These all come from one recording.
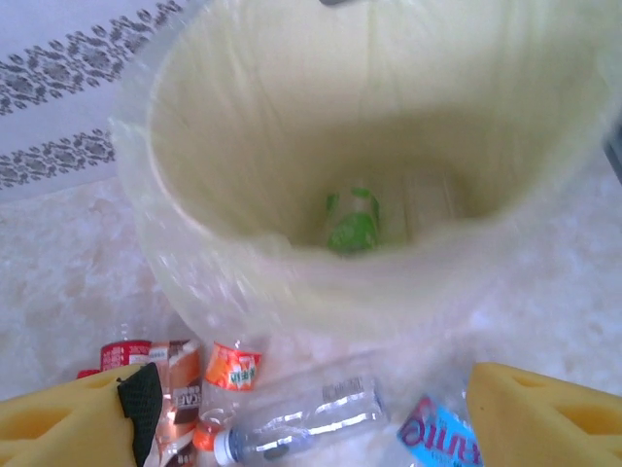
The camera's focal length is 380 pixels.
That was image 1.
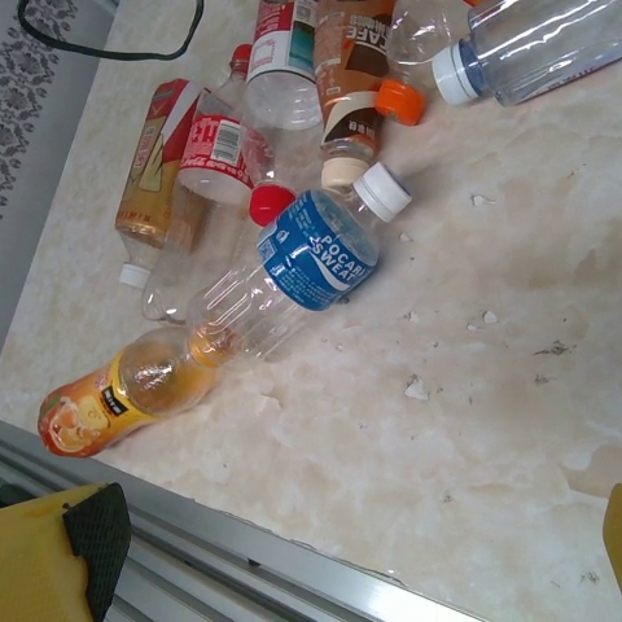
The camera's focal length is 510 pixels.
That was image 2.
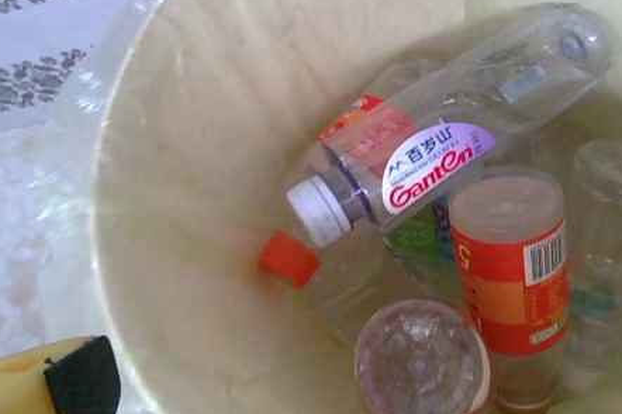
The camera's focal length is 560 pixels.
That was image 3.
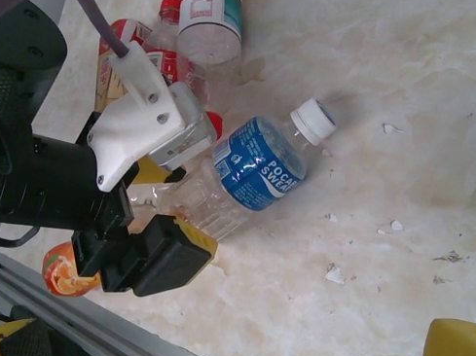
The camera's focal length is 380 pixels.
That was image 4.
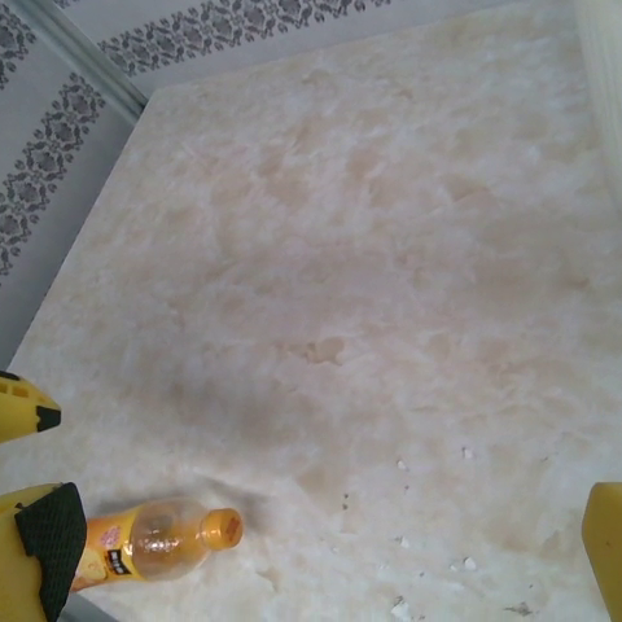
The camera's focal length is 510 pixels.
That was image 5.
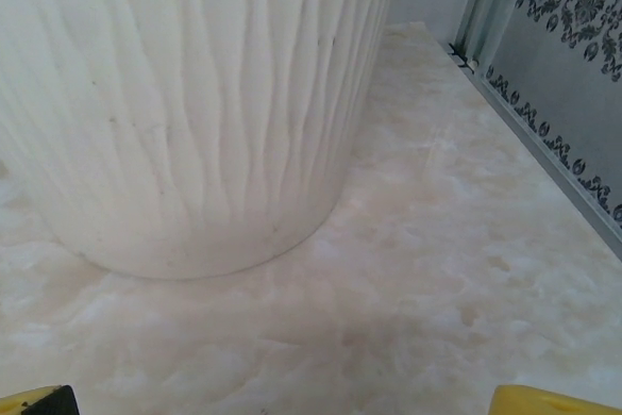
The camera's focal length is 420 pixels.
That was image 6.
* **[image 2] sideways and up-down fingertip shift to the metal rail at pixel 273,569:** Left: 2.2 in, down: 8.1 in
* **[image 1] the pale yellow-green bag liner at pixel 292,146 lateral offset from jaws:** Left: 0.8 in
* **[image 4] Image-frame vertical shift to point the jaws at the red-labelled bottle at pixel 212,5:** Up
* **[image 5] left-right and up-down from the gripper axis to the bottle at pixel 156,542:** Left: 5.4 in, down: 10.4 in
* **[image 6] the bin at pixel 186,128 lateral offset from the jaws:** Left: 1.5 in
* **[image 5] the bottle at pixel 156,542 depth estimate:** 15.8 in
